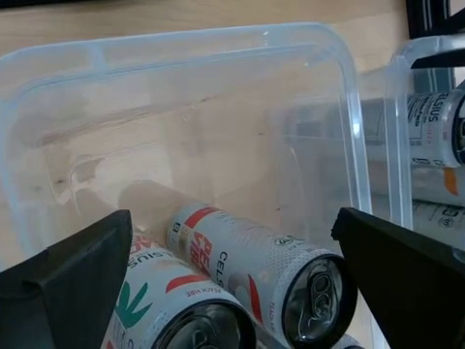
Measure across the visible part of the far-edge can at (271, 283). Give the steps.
Actual span: about 14.9 cm
Edge pixels: (167, 240), (352, 317)
Span in pixels = sqrt((352 - 167)^2 + (317 - 240)^2) = 200 px
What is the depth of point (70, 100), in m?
0.242
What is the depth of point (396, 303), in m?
0.079
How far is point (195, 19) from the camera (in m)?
0.287
